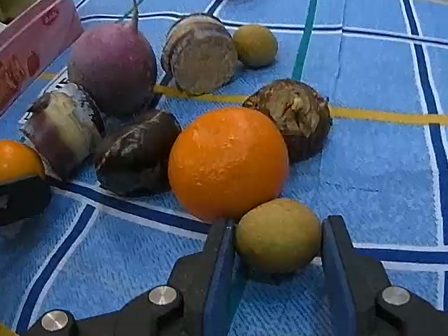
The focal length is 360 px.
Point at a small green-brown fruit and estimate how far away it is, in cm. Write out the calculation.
Position in the image: (278, 235)
Edge pixels: (239, 256), (319, 220)
Apparent span = √((319 − 239)² + (256 − 220)²) = 88 px
Real span ≈ 2.9 cm
Distance from the camera = focal length × real span ÷ apparent span = 360 × 2.9 ÷ 88 = 11.9 cm
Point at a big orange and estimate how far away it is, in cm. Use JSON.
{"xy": [228, 162], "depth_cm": 12.2}
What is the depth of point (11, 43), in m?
0.20
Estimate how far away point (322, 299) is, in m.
0.12
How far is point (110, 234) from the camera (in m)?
0.14
